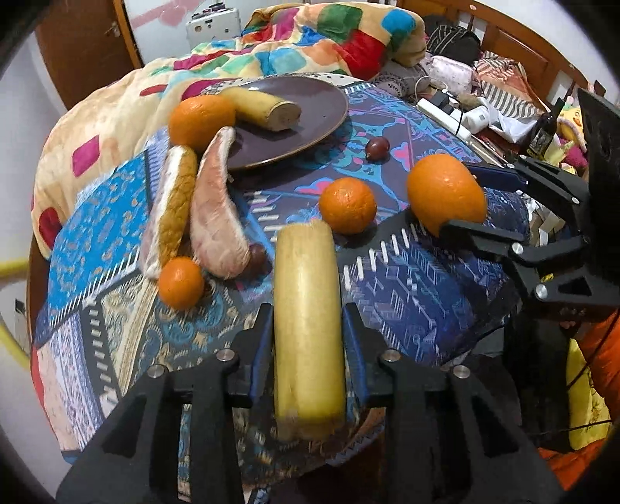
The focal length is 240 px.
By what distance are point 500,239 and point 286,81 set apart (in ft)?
0.975

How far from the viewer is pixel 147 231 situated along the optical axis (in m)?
0.144

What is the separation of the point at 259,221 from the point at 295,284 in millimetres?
76

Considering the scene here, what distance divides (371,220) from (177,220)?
5.02 inches

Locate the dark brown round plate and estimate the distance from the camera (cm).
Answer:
[310, 128], 20.9 cm

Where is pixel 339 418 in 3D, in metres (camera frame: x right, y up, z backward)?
(0.012, -0.072, -0.083)

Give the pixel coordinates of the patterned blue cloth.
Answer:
(407, 310)

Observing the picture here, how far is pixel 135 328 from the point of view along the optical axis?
0.133m

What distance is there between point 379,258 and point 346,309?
0.168 ft

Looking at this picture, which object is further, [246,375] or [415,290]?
[415,290]

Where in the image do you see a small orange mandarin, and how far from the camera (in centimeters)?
(181, 283), 12.4 centimeters

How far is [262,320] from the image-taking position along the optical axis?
101 millimetres

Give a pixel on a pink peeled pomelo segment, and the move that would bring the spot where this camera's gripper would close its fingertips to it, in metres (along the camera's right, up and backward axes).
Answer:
(217, 217), offset (-0.057, 0.055, -0.006)

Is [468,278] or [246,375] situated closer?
[246,375]

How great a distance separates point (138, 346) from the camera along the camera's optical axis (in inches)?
4.99

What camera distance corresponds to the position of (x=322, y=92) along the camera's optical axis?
234 mm

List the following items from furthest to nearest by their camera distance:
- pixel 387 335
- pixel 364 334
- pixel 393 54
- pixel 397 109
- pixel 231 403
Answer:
pixel 393 54 > pixel 397 109 > pixel 387 335 > pixel 364 334 > pixel 231 403

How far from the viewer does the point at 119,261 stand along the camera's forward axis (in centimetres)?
16.2

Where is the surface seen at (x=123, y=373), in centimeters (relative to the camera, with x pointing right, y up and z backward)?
(-13.7, -9.0, -11.6)

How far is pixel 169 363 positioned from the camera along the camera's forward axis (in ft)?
0.400

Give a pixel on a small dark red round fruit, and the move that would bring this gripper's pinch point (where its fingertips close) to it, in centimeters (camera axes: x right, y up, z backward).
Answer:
(377, 147), offset (5.7, 12.2, -5.5)

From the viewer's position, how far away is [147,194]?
0.199 metres

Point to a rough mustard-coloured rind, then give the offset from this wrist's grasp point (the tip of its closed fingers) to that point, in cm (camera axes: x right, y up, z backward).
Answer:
[174,221], offset (-9.0, 5.4, -0.9)
